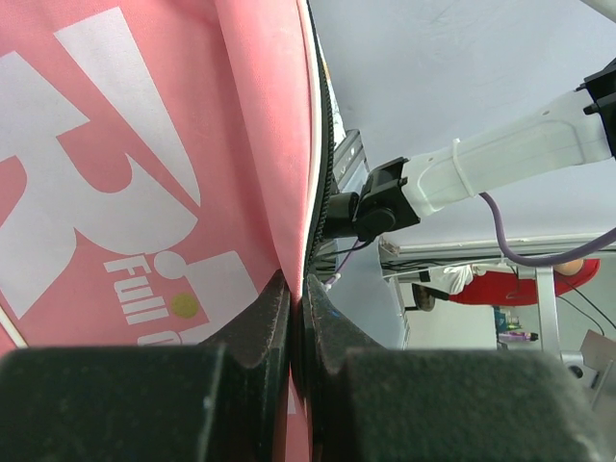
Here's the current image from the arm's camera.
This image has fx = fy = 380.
What's the camera depth reading for the surface at 604,154? (Unit: cm) Answer in a sentence. Answer: The depth is 34.5 centimetres.
depth from camera for the surface at 457,325
(Unit: cm) Answer in a sentence. Answer: I'd estimate 227.6 centimetres.
Judge whether the fabric at pixel 297,289 lies more than 6 centimetres away from the camera. Answer: Yes.
The fabric at pixel 297,289 is how far from the surface at 179,313? (Unit: cm) Tell me briefly. Answer: roughly 7.3 centimetres
How far does the camera sit from the surface at 426,244? (Unit: cm) Tell me briefly. Answer: Maybe 83.0 centimetres.
Report the depth value at the surface at 179,313. (Unit: cm) Answer in a sentence. Answer: It's 16.7 centimetres away.
